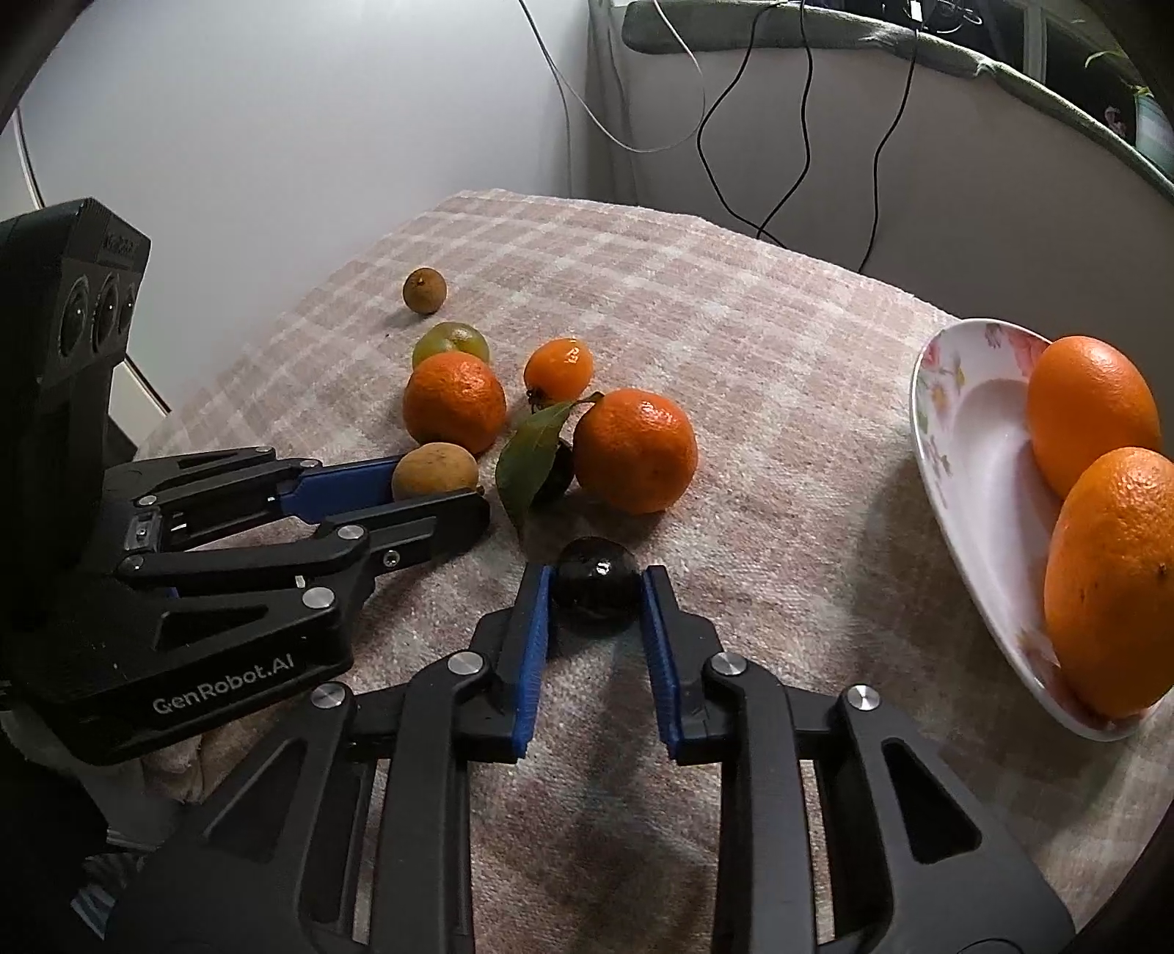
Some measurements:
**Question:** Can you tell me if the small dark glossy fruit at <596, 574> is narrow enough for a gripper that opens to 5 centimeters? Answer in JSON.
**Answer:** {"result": true}

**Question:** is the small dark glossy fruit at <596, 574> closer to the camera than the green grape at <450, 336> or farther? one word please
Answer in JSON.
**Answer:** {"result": "closer"}

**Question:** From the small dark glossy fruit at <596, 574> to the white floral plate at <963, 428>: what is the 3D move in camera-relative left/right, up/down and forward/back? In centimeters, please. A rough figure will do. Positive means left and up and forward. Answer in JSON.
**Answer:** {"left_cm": -14, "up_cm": 4, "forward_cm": 1}

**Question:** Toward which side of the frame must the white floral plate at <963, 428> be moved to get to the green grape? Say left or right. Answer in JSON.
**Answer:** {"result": "left"}

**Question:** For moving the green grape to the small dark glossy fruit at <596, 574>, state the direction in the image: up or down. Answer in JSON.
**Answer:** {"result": "down"}

